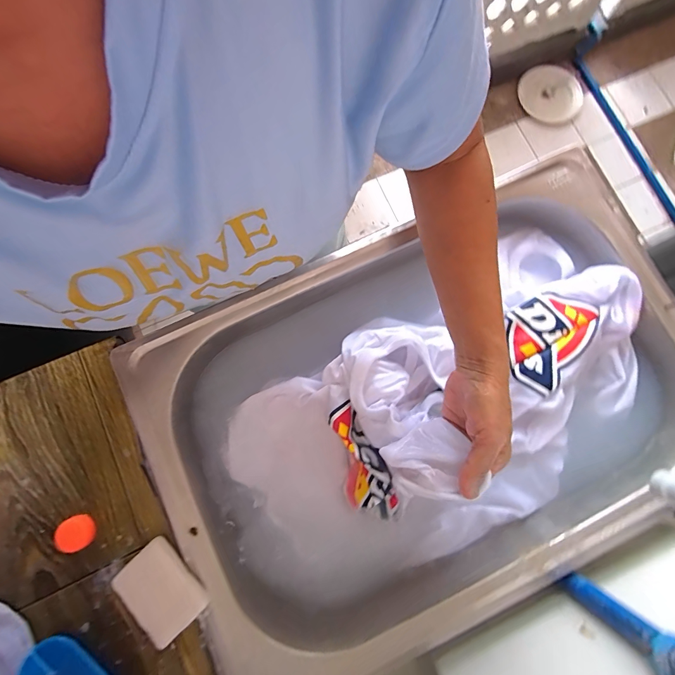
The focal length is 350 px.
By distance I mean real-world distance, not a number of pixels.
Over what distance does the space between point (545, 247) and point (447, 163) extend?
230 millimetres

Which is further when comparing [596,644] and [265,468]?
[265,468]

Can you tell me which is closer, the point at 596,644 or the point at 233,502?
the point at 596,644

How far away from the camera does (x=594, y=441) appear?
43.3cm

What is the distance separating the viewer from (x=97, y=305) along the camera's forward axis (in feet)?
0.715

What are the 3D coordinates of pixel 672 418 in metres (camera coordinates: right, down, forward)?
(0.379, 0.092, 0.401)

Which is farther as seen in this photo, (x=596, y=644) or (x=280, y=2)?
(x=596, y=644)

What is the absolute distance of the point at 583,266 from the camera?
0.449 meters

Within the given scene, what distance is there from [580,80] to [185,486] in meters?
1.861

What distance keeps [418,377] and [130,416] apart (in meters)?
0.329

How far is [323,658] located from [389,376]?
281 mm

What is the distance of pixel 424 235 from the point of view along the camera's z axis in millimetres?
354

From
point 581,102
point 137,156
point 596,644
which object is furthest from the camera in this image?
point 581,102

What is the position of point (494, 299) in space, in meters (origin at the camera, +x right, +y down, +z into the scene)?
(0.143, -0.034, 0.322)

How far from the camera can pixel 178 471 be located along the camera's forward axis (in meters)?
0.372

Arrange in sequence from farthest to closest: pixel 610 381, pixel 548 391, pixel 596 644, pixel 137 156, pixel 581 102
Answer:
pixel 581 102 > pixel 610 381 > pixel 548 391 > pixel 596 644 > pixel 137 156

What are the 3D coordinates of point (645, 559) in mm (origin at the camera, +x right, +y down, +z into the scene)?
(345, 249, 400)

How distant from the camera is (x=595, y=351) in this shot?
1.391 ft

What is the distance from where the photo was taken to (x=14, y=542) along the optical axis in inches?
13.96

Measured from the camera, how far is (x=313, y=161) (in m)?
0.201

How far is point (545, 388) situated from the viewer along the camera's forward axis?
396mm

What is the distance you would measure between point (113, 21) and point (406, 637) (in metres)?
0.488

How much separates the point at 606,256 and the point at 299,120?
1.416 ft
